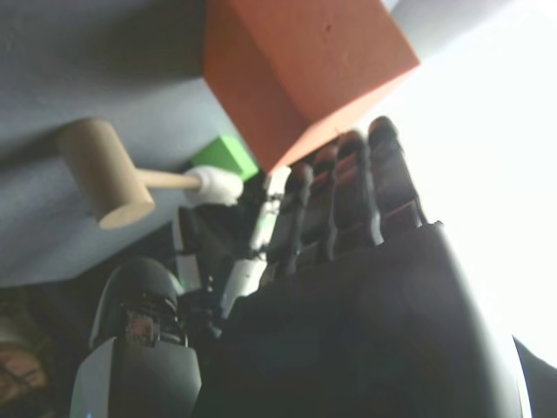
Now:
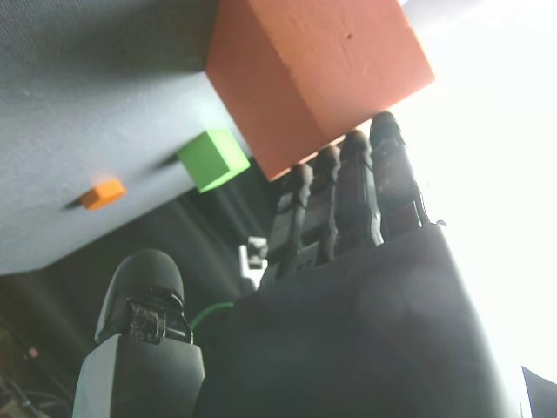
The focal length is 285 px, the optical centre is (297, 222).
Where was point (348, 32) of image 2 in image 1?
[327, 23]
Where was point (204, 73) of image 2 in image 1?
[203, 79]
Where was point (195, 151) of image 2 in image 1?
[209, 156]
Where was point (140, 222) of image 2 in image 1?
[165, 231]
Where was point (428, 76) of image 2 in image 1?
[413, 60]
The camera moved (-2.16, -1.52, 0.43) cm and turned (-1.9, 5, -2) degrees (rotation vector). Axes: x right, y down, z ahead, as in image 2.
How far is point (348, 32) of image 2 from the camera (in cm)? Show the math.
Same point in image 1: (327, 23)
Lens distortion: small
Corrected for the turn = (327, 23) rotated by (1.9, -5, 2) degrees = (310, 11)
Shift in x = 310 − 348 = -38 px
Pixels from centre = 310 − 297 = 13 px
Depth = (focal length × move right − pixels from centre × move ahead) / shift = (285 × (-2.16) − 13 × 0.43) / (-38) = (-615.6 − 5.59) / (-38) = -621.19 / (-38) = 16.3 cm
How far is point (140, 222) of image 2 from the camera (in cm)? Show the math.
Same point in image 1: (165, 231)
Lens distortion: small
Corrected for the turn = (165, 231) rotated by (1.9, -5, 2) degrees = (133, 216)
Shift in x = 133 − 140 = -7 px, too small to triangulate
Depth ≈ 77.4 cm
